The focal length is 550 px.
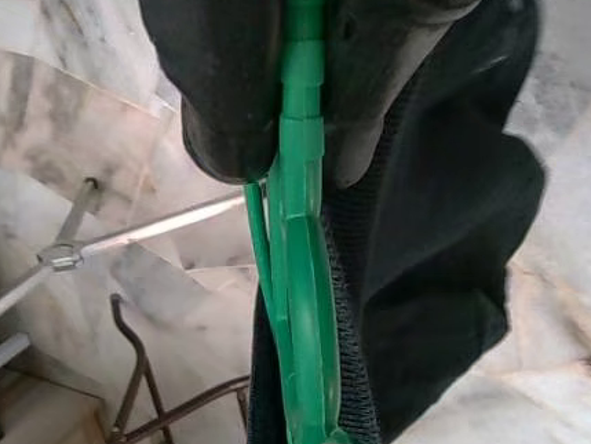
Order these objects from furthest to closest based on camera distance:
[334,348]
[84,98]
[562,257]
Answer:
[84,98], [562,257], [334,348]

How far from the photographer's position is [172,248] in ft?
3.618

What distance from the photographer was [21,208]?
4.129 ft

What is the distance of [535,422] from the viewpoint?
89.5 cm

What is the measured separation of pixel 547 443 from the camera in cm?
90.1

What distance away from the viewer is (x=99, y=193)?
1.131 meters

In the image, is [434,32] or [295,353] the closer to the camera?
[434,32]

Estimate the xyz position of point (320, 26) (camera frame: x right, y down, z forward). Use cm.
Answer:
(0.3, -2.2, 6.3)

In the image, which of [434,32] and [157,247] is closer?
[434,32]

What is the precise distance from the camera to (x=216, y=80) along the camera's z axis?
6.3 centimetres

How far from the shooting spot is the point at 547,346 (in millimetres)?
835

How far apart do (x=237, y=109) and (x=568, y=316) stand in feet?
2.770

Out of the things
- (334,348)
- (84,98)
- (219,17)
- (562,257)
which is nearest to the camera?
(219,17)

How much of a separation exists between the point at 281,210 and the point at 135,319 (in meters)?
1.231

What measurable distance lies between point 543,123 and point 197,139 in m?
0.721

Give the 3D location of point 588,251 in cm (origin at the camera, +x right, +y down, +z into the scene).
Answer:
(38.6, 3.8, 75.2)

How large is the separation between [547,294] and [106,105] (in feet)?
2.698

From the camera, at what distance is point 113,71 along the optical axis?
3.239 ft

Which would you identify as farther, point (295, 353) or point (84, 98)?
point (84, 98)

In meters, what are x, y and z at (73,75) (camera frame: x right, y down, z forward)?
(-0.436, -0.290, 1.033)

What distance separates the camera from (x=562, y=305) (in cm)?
79.8

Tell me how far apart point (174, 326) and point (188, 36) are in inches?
46.71
